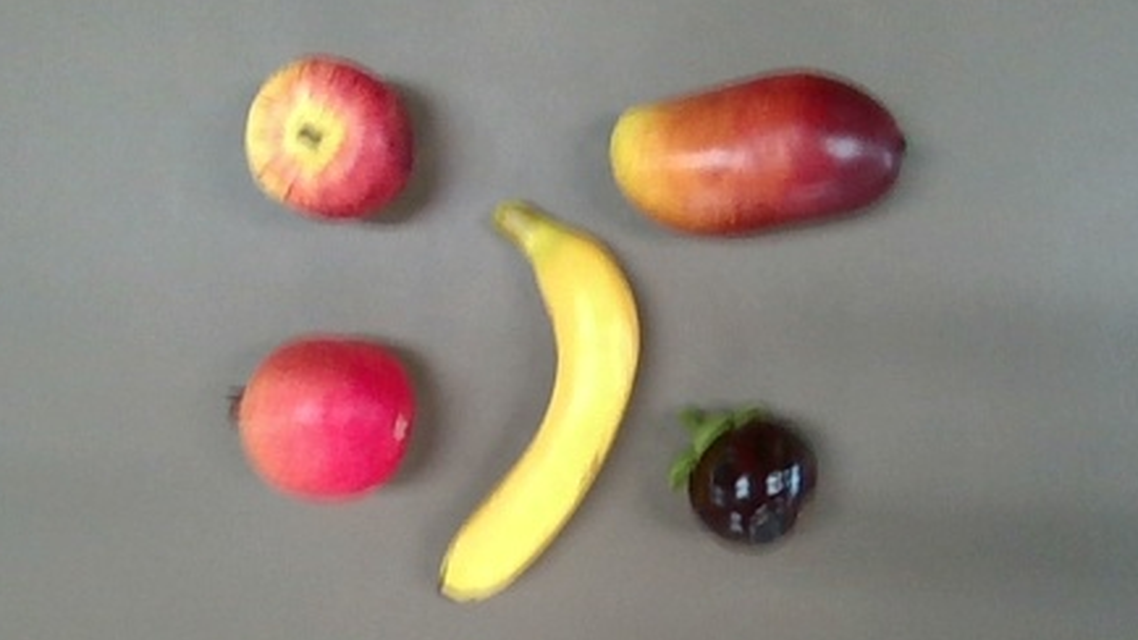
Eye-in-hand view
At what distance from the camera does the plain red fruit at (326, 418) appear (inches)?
Roughly 17.7 in from the viewpoint.
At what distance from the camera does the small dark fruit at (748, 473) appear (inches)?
Roughly 17.4 in from the viewpoint.
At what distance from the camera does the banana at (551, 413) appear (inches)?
Roughly 18.4 in from the viewpoint.
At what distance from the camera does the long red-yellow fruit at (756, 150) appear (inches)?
Roughly 16.2 in from the viewpoint.
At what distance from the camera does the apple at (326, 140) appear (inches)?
Roughly 16.8 in from the viewpoint.
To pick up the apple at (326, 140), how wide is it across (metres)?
Around 0.071 m across.
